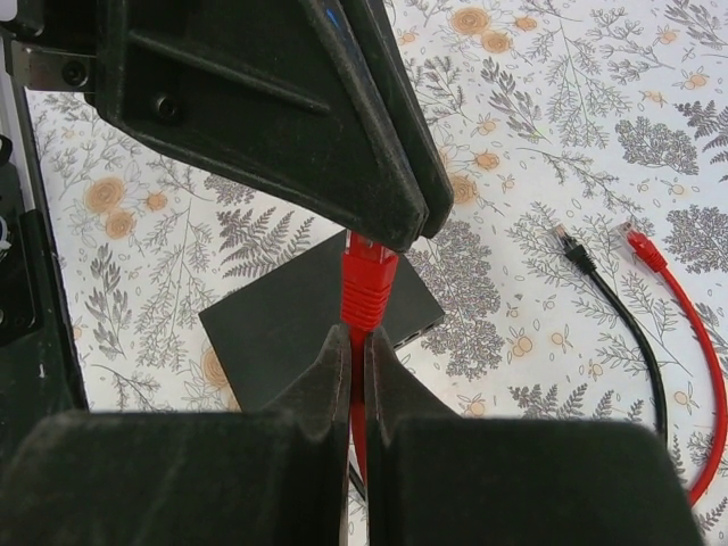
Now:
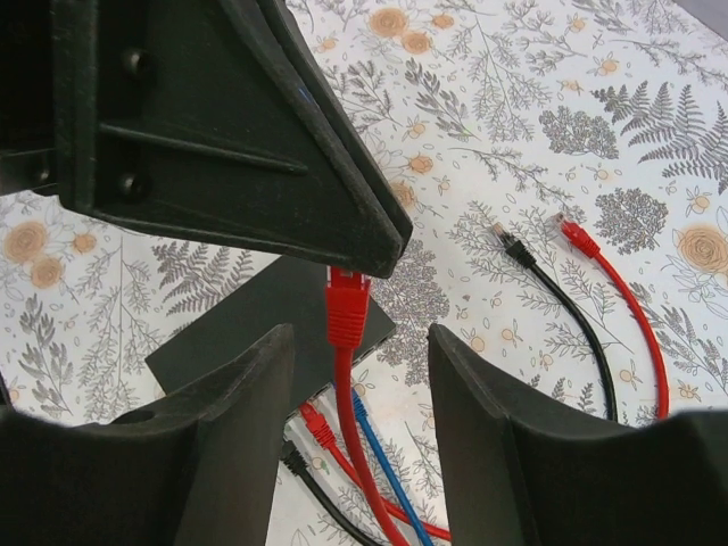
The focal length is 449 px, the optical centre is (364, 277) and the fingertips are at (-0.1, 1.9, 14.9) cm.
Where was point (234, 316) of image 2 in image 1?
[286, 286]
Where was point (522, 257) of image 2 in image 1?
[582, 262]
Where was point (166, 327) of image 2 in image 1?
[221, 288]
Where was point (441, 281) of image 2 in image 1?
[495, 277]
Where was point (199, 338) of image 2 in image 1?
[250, 302]
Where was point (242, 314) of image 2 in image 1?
[294, 284]
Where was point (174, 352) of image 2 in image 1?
[226, 312]
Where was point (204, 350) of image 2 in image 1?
[254, 314]
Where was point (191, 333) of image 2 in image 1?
[243, 297]
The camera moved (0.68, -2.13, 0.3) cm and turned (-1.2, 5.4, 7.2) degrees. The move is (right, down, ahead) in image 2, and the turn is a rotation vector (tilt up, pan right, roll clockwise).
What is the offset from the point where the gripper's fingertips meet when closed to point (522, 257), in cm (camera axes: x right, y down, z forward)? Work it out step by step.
Same point in image 1: (582, 262)
Lens distortion: small
Without the rotation = (582, 262) rotated by (1.2, -5.4, -7.2) degrees = (528, 230)
Disparity in y = 230 − 257 = -27 px
Pixels from centre = 230 − 277 = -47 px
Depth = (focal length × move down − pixels from centre × move ahead) / disparity = (449 × (-2.13) − (-47) × 0.3) / (-27) = (-956.37 − (-14.1)) / (-27) = -942.27 / (-27) = 34.9 cm
Right of the camera = (x − centre x) × depth / focal length = (522 − 364) × 34.9 / 449 = 12.3 cm
Down from the camera = (y − centre y) × depth / focal length = (257 − 277) × 34.9 / 449 = -1.6 cm
Offset = (right, down, depth) − fingertips = (12.3, -1.6, 34.9) − (-0.1, 1.9, 14.9) = (12.4, -3.5, 20.0) cm
Between the fingers? no
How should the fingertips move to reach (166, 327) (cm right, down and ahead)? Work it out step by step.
Same point in image 1: (221, 288)
Lens distortion: small
Without the rotation = (221, 288) rotated by (1.2, -5.4, -7.2) degrees = (175, 300)
Disparity in y = 300 − 327 = -27 px
Pixels from centre = 300 − 277 = 23 px
Depth = (focal length × move down − pixels from centre × move ahead) / disparity = (449 × (-2.13) − 23 × 0.3) / (-27) = (-956.37 − 6.9) / (-27) = -963.27 / (-27) = 35.7 cm
Right of the camera ≈ -15.9 cm
Down from the camera ≈ 3.9 cm
Offset = (right, down, depth) − fingertips = (-15.9, 3.9, 35.7) − (-0.1, 1.9, 14.9) = (-15.8, 2.0, 20.8) cm
Between the fingers? no
